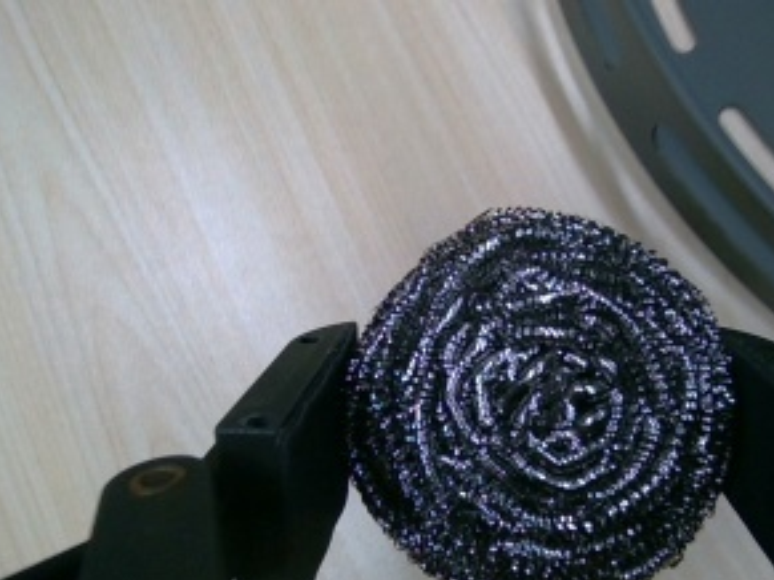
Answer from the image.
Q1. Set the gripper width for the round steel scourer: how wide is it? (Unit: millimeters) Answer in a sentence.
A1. The real-world width of the round steel scourer is close to 48 mm.

